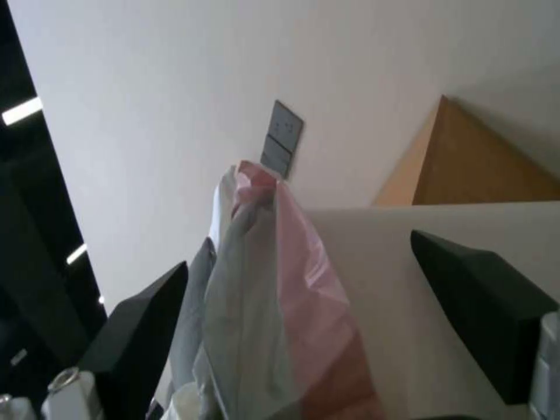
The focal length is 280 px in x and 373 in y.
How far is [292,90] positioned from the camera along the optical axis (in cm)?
71.4

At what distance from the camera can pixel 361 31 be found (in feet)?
1.87

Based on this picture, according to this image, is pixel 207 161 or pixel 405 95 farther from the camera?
pixel 207 161

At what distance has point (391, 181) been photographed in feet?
2.06

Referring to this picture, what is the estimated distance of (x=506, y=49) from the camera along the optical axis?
1.528ft

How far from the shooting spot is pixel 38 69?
1.36m

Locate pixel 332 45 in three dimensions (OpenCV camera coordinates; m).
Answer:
(0.111, -0.271, 0.612)

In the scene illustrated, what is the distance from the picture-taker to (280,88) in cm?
73.0

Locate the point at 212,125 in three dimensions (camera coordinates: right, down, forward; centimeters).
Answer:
(-22.3, -21.1, 91.9)

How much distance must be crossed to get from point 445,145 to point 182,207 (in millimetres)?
1065

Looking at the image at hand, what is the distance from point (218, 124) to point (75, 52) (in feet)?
2.39

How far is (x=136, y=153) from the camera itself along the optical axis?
4.102 ft

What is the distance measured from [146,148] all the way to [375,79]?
0.96 meters

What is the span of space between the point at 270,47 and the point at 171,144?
56.9cm

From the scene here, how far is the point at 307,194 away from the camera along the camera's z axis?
84.5 cm

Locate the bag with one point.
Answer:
(274, 303)

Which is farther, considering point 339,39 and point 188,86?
point 188,86

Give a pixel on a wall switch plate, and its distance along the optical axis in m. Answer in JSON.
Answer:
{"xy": [282, 138], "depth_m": 0.798}

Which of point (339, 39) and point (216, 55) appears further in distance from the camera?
point (216, 55)
